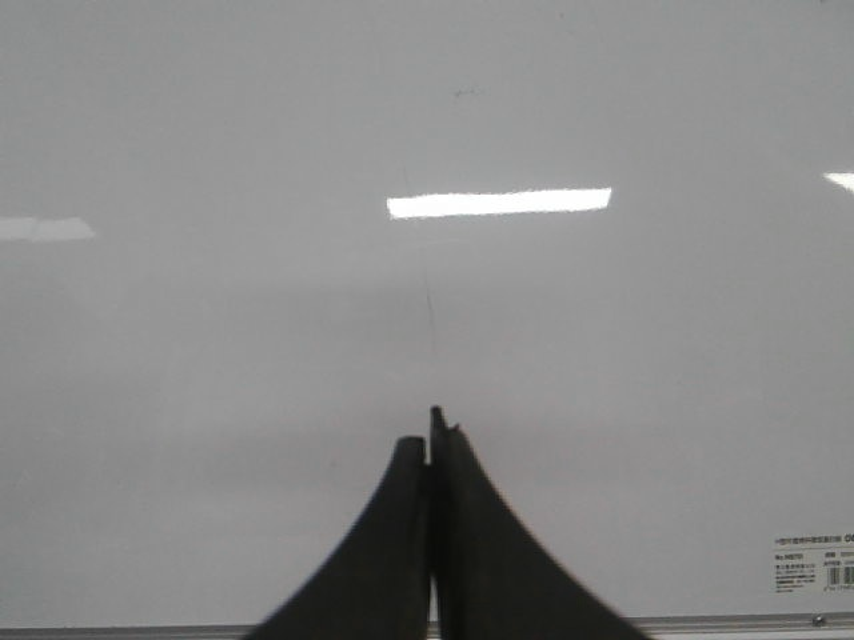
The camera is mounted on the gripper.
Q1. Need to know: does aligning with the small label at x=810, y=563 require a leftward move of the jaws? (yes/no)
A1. no

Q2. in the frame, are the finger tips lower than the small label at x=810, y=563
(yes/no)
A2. No.

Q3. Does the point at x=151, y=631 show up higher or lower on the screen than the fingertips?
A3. Lower.

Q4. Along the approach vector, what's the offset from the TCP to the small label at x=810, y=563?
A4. 0.143 m.

